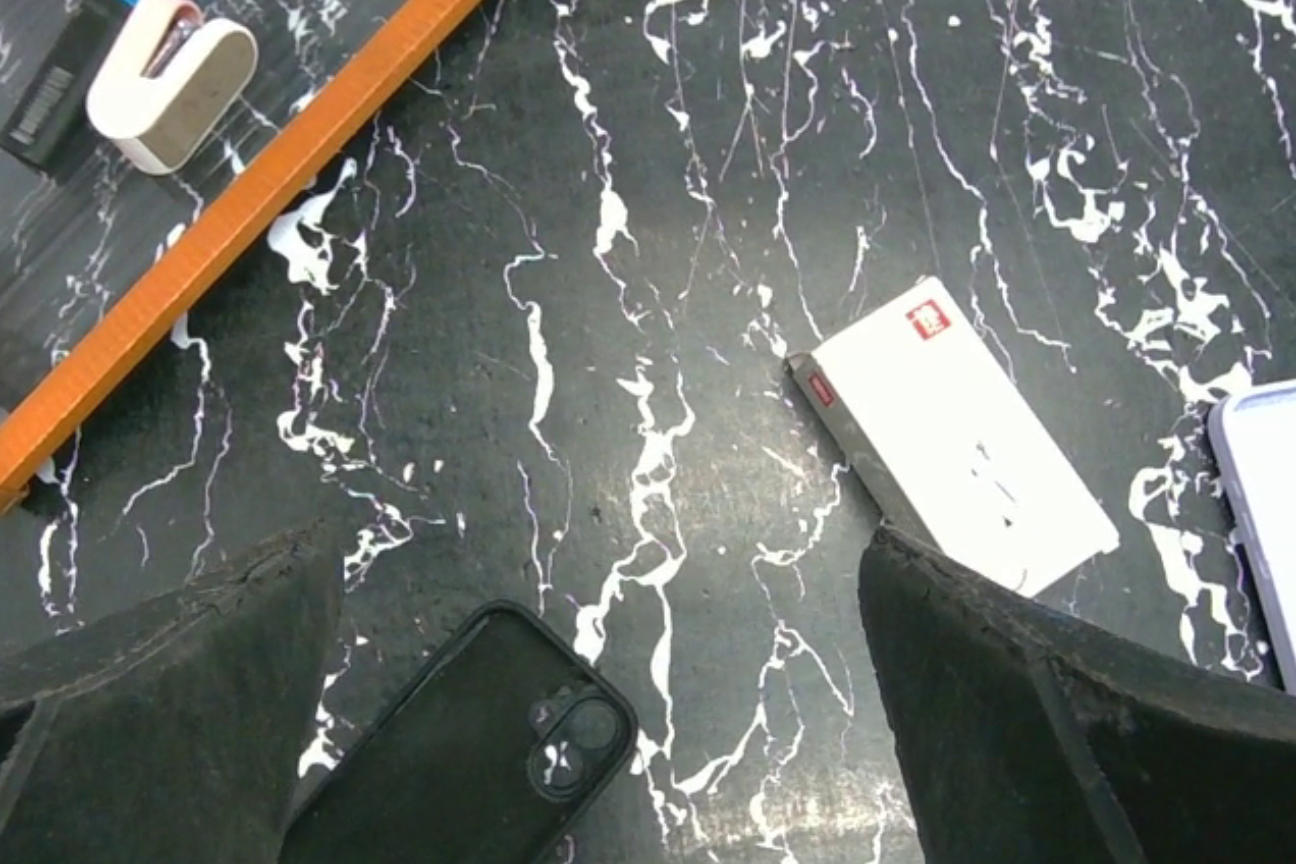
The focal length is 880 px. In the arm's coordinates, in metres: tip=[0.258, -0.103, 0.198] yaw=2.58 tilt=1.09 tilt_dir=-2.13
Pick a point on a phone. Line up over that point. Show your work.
Phone: pixel (498, 746)
Where the gripper would land: (609, 594)
Offset right in the image ≈ -0.040 m
Offset up in the image ≈ -0.053 m
Image right, in the arm's axes = (cos(yaw), sin(yaw)) = (cos(2.58), sin(2.58)) = (-0.846, 0.533)
Image up, in the arm's axes = (-sin(yaw), cos(yaw)) = (-0.533, -0.846)
Move = offset right · image right + offset up · image up = -0.040 · (-0.846, 0.533) + (-0.053) · (-0.533, -0.846) = (0.062, 0.024) m
New position = tip + move = (0.258, -0.103) + (0.062, 0.024) = (0.320, -0.079) m
Length of the move = √(0.062² + 0.024²) = 0.066 m
Lined up before moving (within 0.02 m)? 0.066 ≥ 0.02, so no
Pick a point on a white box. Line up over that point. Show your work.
White box: pixel (966, 473)
Where the gripper would land: (609, 594)
Offset right in the image ≈ 0.122 m
Offset up in the image ≈ 0.039 m
Image right, in the arm's axes = (cos(yaw), sin(yaw)) = (cos(2.58), sin(2.58)) = (-0.846, 0.533)
Image up, in the arm's axes = (-sin(yaw), cos(yaw)) = (-0.533, -0.846)
Move = offset right · image right + offset up · image up = 0.122 · (-0.846, 0.533) + 0.039 · (-0.533, -0.846) = (-0.124, 0.032) m
New position = tip + move = (0.258, -0.103) + (-0.124, 0.032) = (0.134, -0.071) m
Length of the move = √((-0.124)² + 0.032²) = 0.128 m
Lined up before moving (within 0.02 m)? 0.128 ≥ 0.02, so no
